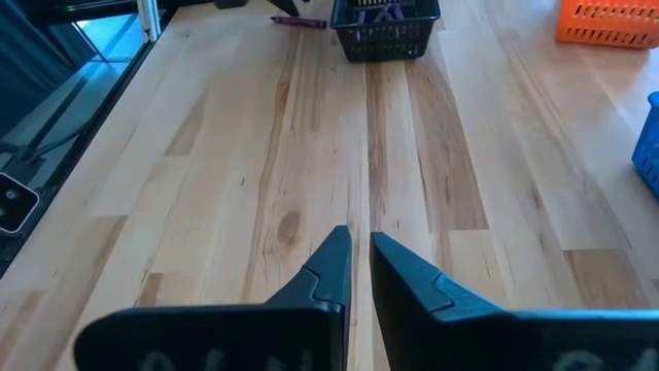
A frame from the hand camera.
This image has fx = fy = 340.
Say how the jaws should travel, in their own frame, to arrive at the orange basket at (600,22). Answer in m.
right 0.250 m, then up 0.092 m, then forward 0.269 m
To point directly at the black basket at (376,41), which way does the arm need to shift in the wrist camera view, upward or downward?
up
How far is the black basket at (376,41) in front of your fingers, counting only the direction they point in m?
0.298 m
